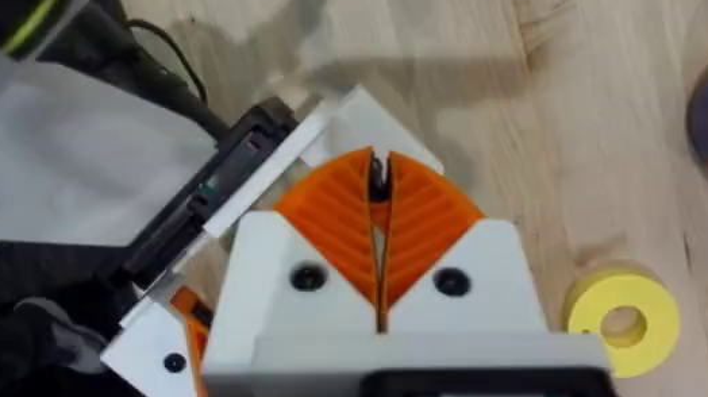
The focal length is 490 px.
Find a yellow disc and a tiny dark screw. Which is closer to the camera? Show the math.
Yellow disc: at (612, 289), depth ≈ 39.0 cm
Tiny dark screw: at (174, 361), depth ≈ 22.9 cm
Compare the depths: 22.9 < 39.0
Answer: tiny dark screw
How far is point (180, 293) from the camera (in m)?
0.237
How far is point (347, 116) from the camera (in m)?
0.204
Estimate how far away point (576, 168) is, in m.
0.391
